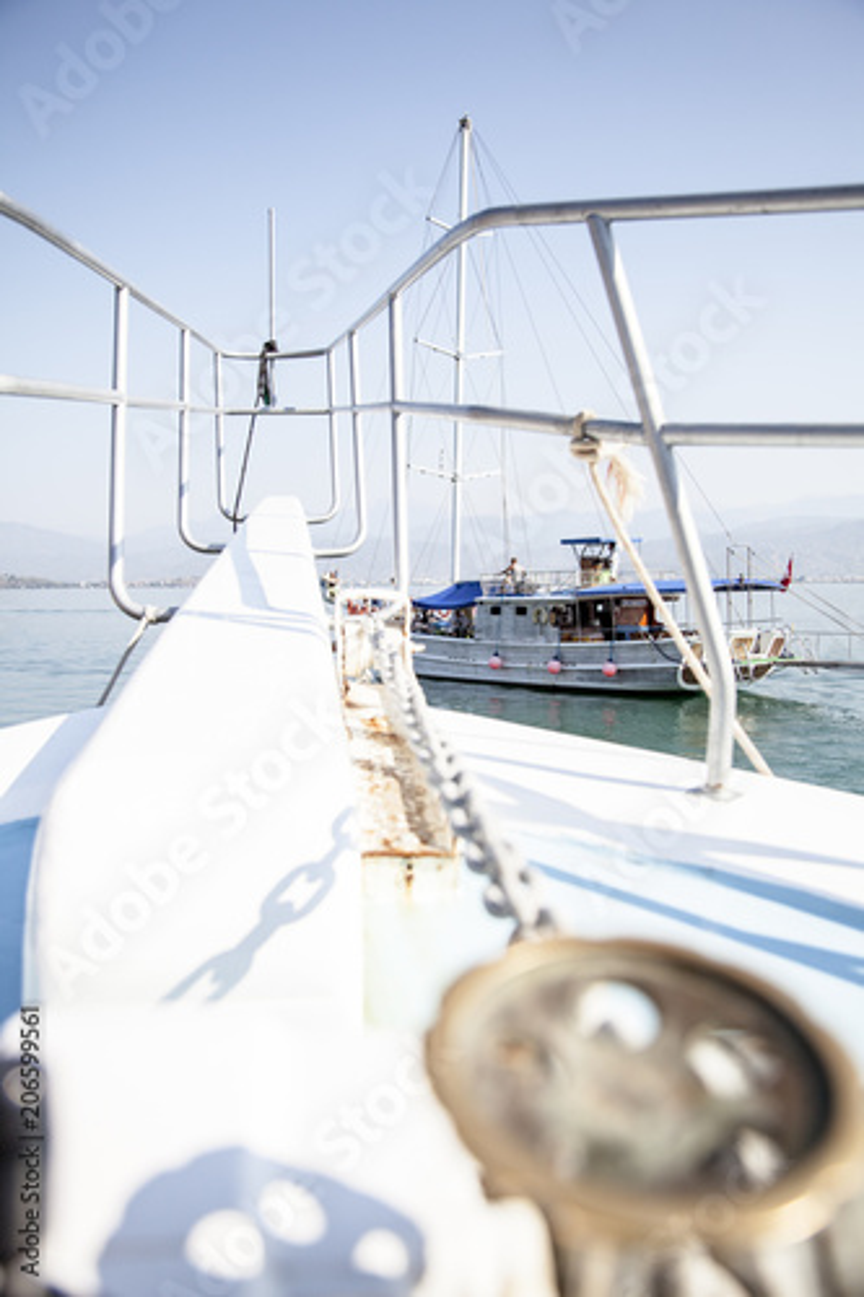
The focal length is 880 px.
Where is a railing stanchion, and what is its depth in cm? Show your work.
Position in the image: (675, 507)
Edges: (598, 216), (727, 782)
Size in the image = sqrt((727 - 598)^2 + (782 - 216)^2) = 581 px
Physical size: about 86.0 cm
Distance from the camera = focal length * physical size / size in the image = 880 * 86.0 / 581 = 130.3 cm
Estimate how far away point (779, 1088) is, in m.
0.45
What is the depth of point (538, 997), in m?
0.49
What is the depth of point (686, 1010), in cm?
47.5
